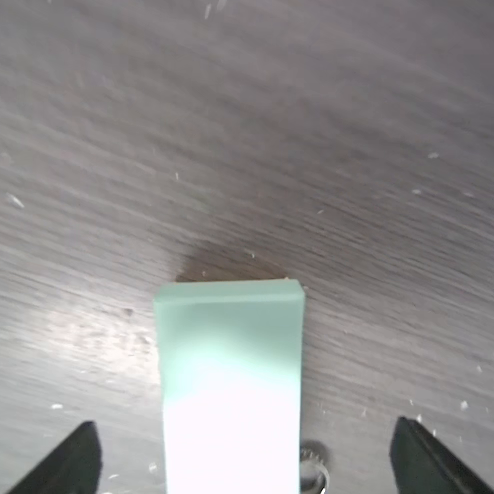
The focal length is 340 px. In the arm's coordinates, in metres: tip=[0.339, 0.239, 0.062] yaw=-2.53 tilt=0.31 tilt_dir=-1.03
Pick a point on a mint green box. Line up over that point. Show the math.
Mint green box: at (230, 326)
Spot straight below the gripper: (257, 388)
Offset right in the picture ~ -0.010 m
Offset up in the picture ~ 0.022 m
Picture right, in the arm's axes = (cos(yaw), sin(yaw)) = (cos(-2.53), sin(-2.53)) = (-0.819, -0.574)
Picture up, in the arm's axes = (-sin(yaw), cos(yaw)) = (0.574, -0.819)
Move = offset right * picture right + offset up * picture up = -0.010 * (-0.819, -0.574) + 0.022 * (0.574, -0.819) = (0.021, -0.012) m
Goal = tip + move = (0.339, 0.239) + (0.021, -0.012) = (0.360, 0.227) m
Length of the move = sqrt(0.021**2 + (-0.012)**2) = 0.024 m
Lined up to begin with (within 0.02 m)? 0.024 >= 0.02, so no
